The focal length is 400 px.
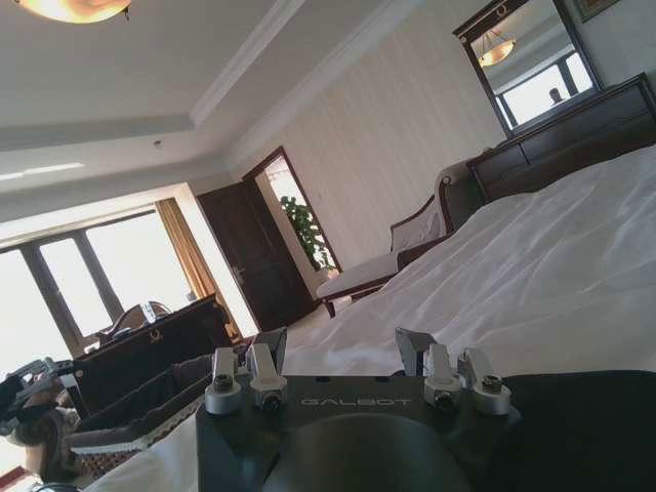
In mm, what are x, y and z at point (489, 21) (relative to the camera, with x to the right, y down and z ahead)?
(1271, -1764, 3064)

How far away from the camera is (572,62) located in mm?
2849

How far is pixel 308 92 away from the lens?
4321 mm

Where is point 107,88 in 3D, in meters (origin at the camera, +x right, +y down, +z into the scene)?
(-1.665, -1.239, 3.054)

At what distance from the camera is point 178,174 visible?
4.944 meters

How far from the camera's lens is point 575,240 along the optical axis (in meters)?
0.642

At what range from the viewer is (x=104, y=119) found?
3.458m

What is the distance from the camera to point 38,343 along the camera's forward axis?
158.99 inches

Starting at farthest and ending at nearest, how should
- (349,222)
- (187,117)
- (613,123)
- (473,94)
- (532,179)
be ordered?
1. (349,222)
2. (187,117)
3. (473,94)
4. (532,179)
5. (613,123)

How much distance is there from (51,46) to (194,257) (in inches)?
122.57

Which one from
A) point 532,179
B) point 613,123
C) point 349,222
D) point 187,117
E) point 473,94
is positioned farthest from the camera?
point 349,222

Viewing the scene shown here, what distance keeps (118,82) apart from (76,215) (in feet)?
6.333

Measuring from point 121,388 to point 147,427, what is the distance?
90.77 inches

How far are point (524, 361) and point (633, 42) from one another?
10.858 ft

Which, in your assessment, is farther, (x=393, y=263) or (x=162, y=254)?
(x=162, y=254)

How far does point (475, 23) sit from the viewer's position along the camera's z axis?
3.121m

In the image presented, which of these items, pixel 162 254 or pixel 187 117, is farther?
pixel 162 254

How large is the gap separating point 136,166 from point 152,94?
1.256 metres

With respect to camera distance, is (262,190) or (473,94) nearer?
(473,94)

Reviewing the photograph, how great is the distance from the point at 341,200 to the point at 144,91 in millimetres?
2239

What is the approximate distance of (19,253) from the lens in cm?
419.5

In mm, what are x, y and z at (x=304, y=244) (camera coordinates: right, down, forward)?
(-264, -74, 5562)

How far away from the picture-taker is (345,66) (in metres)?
3.995
